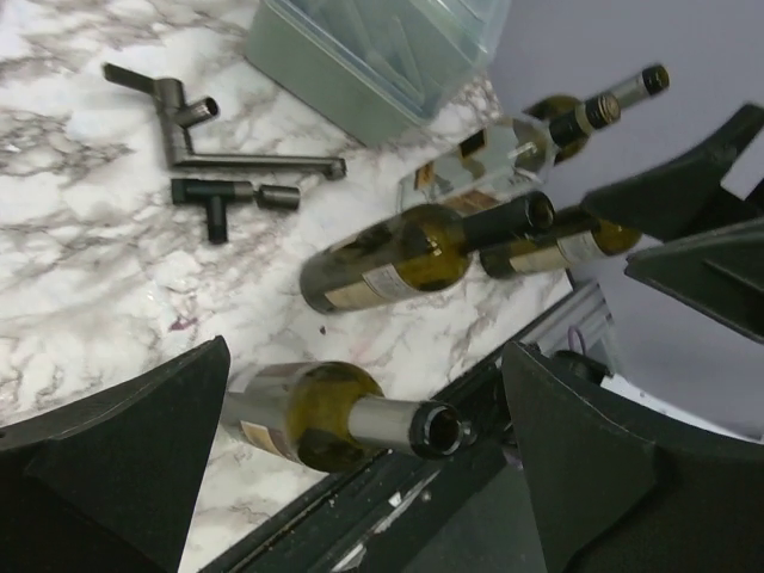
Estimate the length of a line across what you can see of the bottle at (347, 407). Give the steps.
Real span ≈ 6.8 cm
Edges: (324, 470), (361, 369)
Span in pixels = √((361 − 324)² + (470 − 369)²) = 108 px
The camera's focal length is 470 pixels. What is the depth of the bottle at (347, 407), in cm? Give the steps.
Depth = focal length × real span / span in pixels = 470 × 6.8 / 108 = 29.6 cm
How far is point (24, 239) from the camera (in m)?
0.382
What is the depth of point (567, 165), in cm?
76.3
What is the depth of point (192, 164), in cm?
44.7
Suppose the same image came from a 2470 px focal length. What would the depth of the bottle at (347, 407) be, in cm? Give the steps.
Depth = focal length × real span / span in pixels = 2470 × 6.8 / 108 = 155.5 cm
